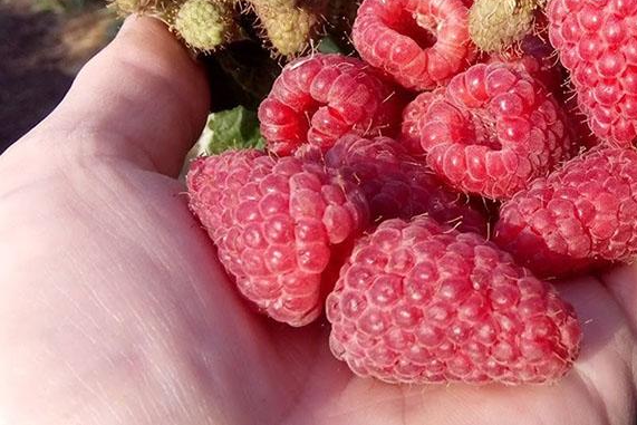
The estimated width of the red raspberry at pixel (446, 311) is 22 mm.
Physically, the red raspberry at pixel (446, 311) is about 37 mm in length.
